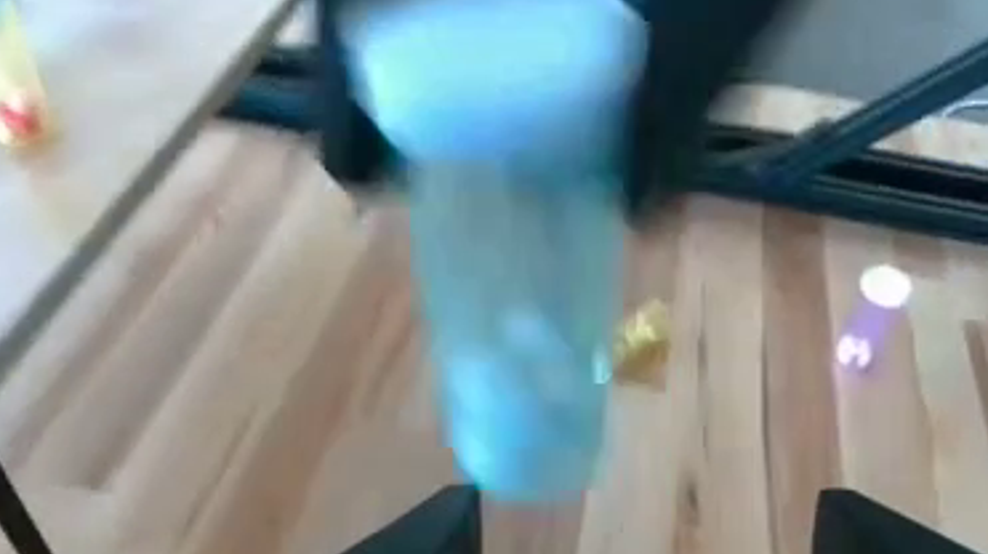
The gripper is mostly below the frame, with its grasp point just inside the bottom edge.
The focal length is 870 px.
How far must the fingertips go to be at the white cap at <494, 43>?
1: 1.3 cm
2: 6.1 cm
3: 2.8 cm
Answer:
2: 6.1 cm
